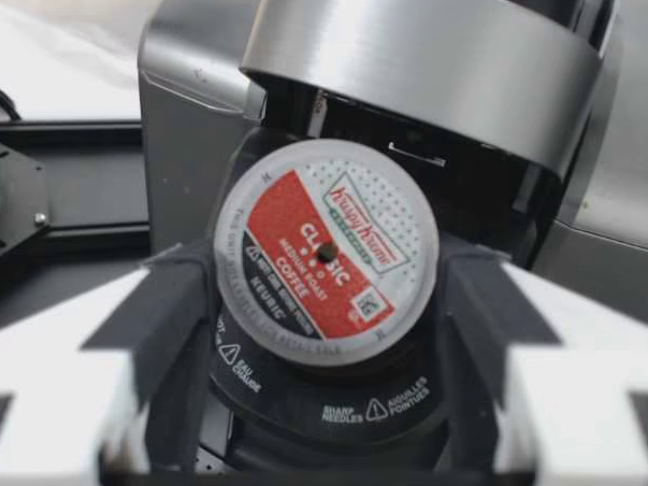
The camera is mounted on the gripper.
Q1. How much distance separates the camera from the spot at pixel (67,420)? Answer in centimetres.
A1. 6.0cm

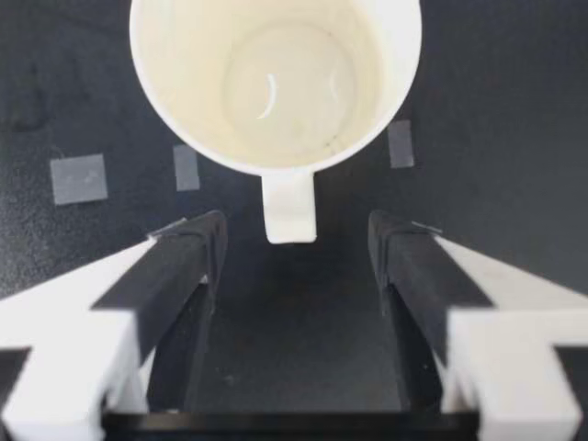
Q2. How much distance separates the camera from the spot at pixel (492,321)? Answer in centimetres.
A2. 6.6cm

